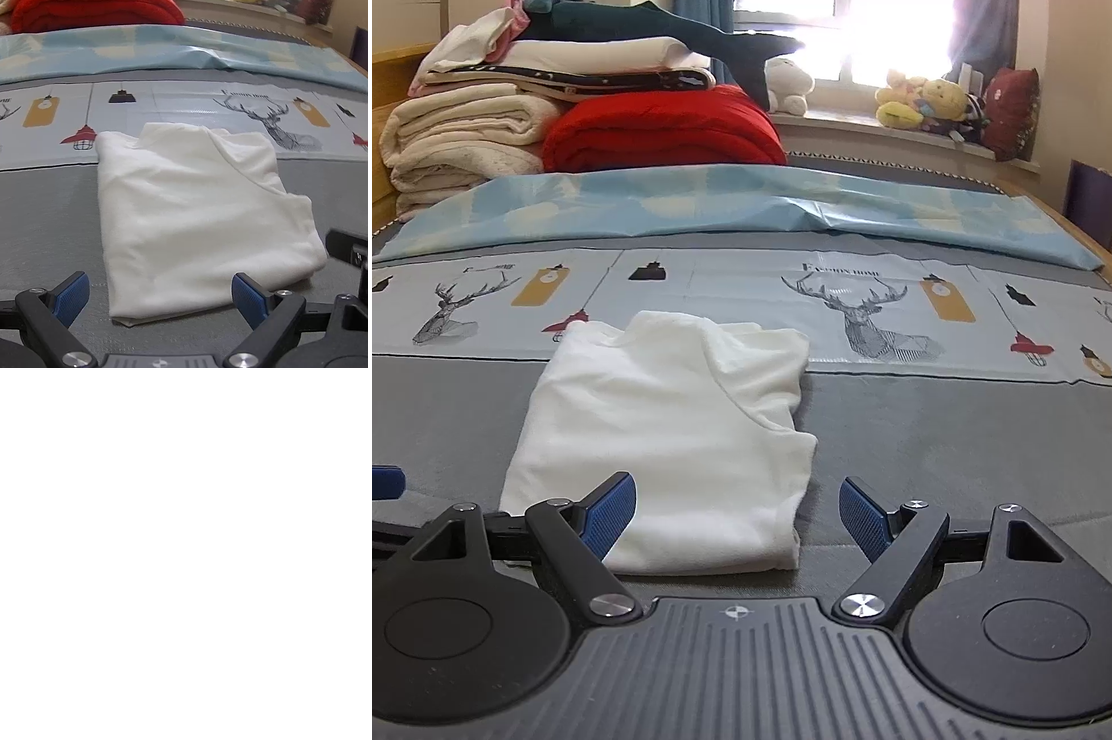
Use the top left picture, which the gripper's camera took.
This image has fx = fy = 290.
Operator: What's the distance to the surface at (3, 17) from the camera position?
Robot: about 0.711 m
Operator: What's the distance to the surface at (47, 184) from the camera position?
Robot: about 0.374 m
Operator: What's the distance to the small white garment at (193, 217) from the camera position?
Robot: about 0.310 m
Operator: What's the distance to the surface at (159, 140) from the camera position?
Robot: about 0.412 m
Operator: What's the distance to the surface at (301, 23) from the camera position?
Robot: about 1.355 m
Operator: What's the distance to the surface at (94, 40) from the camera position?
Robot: about 0.782 m
